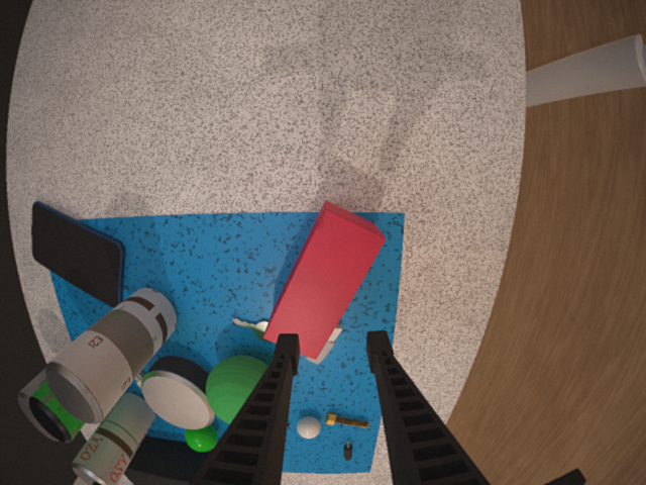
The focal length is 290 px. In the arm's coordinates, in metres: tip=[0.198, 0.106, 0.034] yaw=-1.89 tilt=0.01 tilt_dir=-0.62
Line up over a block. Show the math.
Block: at (324, 278)
Where the gripper would land: (331, 286)
Offset right in the image ≈ -0.004 m
Offset up in the image ≈ 0.006 m
Image right, in the arm's axes = (cos(yaw), sin(yaw)) = (cos(-1.89), sin(-1.89)) = (-0.314, -0.949)
Image up, in the arm's axes = (-sin(yaw), cos(yaw)) = (0.949, -0.314)
Move = offset right · image right + offset up · image up = -0.004 · (-0.314, -0.949) + 0.006 · (0.949, -0.314) = (0.007, 0.002) m
Target = tip + move = (0.198, 0.106) + (0.007, 0.002) = (0.205, 0.108) m
Length of the move = √(0.007² + 0.002²) = 0.007 m
Lined up already (within 0.02 m)? 0.007 < 0.02, so yes
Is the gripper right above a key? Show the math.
Key: at (254, 326)
Where the gripper would land: (331, 286)
Offset right in the image ≈ -0.068 m
Offset up in the image ≈ -0.056 m
Image right, in the arm's axes = (cos(yaw), sin(yaw)) = (cos(-1.89), sin(-1.89)) = (-0.314, -0.949)
Image up, in the arm's axes = (-sin(yaw), cos(yaw)) = (0.949, -0.314)
Move = offset right · image right + offset up · image up = -0.068 · (-0.314, -0.949) + (-0.056) · (0.949, -0.314) = (-0.032, 0.082) m
Target = tip + move = (0.198, 0.106) + (-0.032, 0.082) = (0.166, 0.188) m
Length of the move = √((-0.032)² + 0.082²) = 0.088 m
Lined up (within 0.02 m)? 0.088 ≥ 0.02, so no
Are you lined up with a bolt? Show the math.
Bolt: at (333, 417)
Where the gripper would land: (331, 286)
Offset right in the image ≈ -0.001 m
Offset up in the image ≈ -0.169 m
Image right, in the arm's axes = (cos(yaw), sin(yaw)) = (cos(-1.89), sin(-1.89)) = (-0.314, -0.949)
Image up, in the arm's axes = (-sin(yaw), cos(yaw)) = (0.949, -0.314)
Move = offset right · image right + offset up · image up = -0.001 · (-0.314, -0.949) + (-0.169) · (0.949, -0.314) = (-0.160, 0.054) m
Target = tip + move = (0.198, 0.106) + (-0.160, 0.054) = (0.038, 0.160) m
Length of the move = √((-0.160)² + 0.054²) = 0.169 m
Lined up (within 0.02 m)? 0.169 ≥ 0.02, so no
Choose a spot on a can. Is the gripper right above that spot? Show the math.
Can: at (110, 355)
Where the gripper would land: (331, 286)
Offset right in the image ≈ -0.149 m
Offset up in the image ≈ -0.029 m
Image right, in the arm's axes = (cos(yaw), sin(yaw)) = (cos(-1.89), sin(-1.89)) = (-0.314, -0.949)
Image up, in the arm's axes = (-sin(yaw), cos(yaw)) = (0.949, -0.314)
Move = offset right · image right + offset up · image up = -0.149 · (-0.314, -0.949) + (-0.029) · (0.949, -0.314) = (0.019, 0.151) m
Target = tip + move = (0.198, 0.106) + (0.019, 0.151) = (0.217, 0.257) m
Length of the move = √(0.019² + 0.151²) = 0.152 m
Lined up (within 0.02 m)? 0.152 ≥ 0.02, so no
